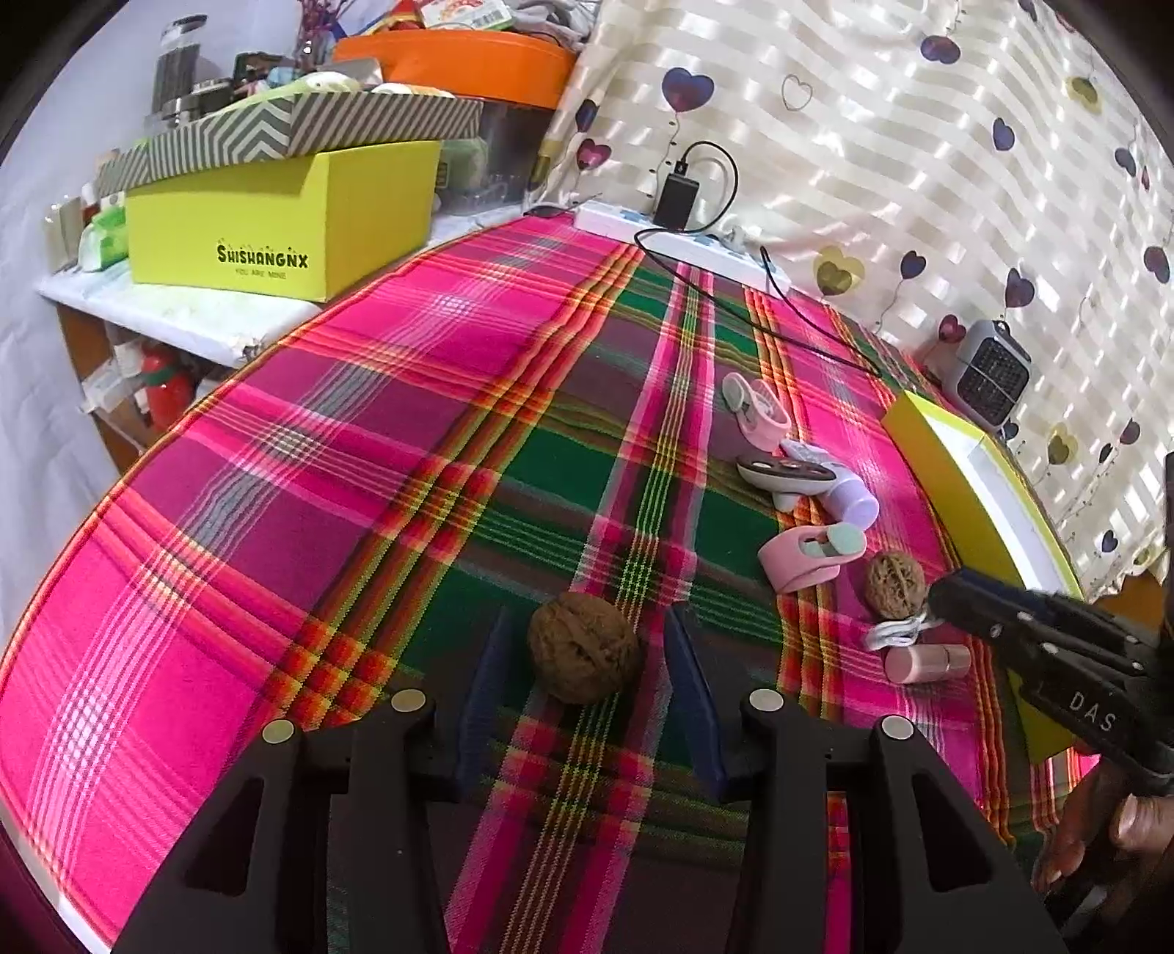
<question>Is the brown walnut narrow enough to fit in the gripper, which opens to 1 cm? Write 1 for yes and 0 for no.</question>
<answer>0</answer>
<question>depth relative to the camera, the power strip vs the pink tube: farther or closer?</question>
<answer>Farther.</answer>
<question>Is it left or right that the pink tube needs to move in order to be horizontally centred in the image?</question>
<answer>Left.</answer>
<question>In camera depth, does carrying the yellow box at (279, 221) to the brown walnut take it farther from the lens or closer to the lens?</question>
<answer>Closer.</answer>
